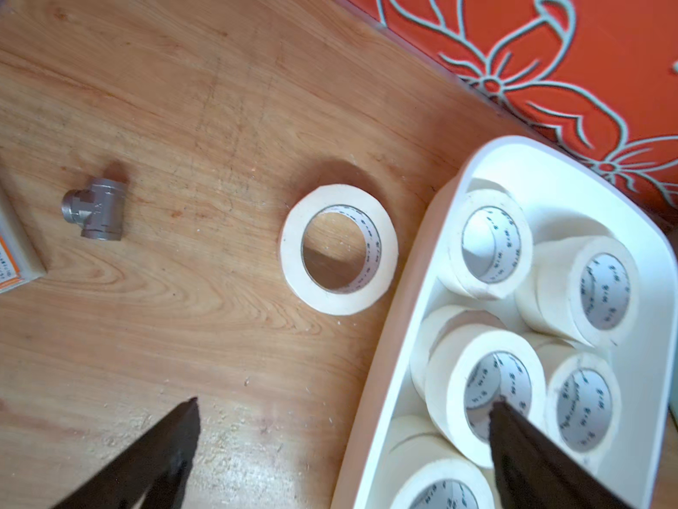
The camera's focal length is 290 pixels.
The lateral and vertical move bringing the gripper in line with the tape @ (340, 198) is 1 millimetre to the right and 5 millimetres up.
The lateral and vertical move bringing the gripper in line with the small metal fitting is 196 millimetres to the left and 13 millimetres up.
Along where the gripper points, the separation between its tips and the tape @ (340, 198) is 205 millimetres.
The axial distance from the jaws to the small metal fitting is 157 millimetres.
